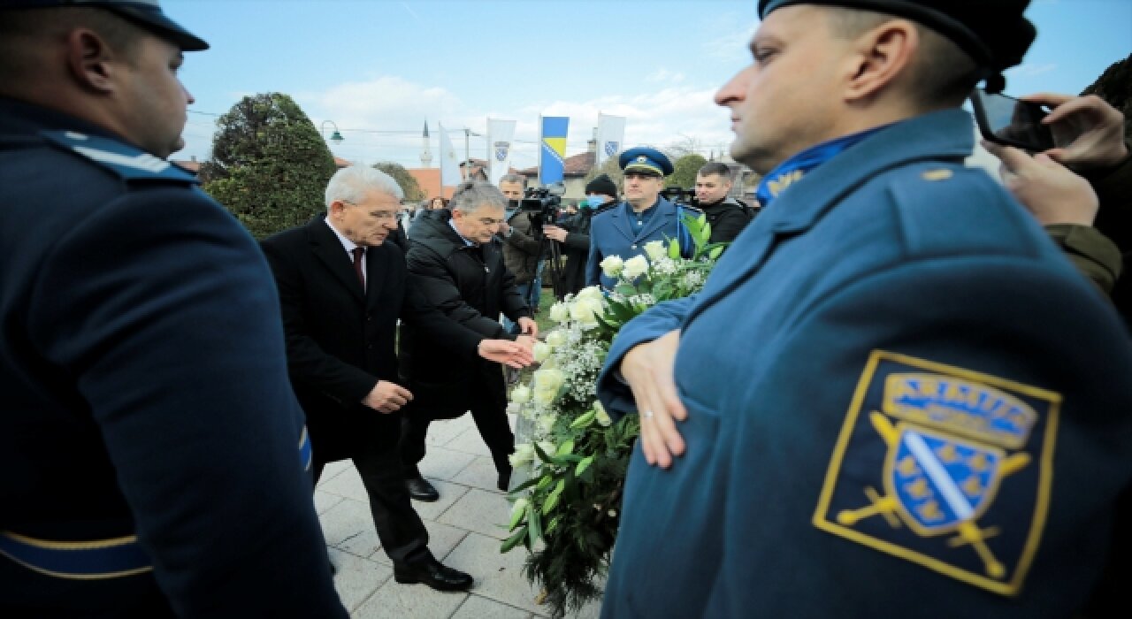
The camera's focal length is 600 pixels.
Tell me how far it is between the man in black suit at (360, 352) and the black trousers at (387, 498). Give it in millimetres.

around 519 mm

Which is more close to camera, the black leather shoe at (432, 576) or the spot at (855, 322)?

the spot at (855, 322)

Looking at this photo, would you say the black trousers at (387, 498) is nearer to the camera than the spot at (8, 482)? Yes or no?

no

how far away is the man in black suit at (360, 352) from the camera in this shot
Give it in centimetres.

around 207.2 cm

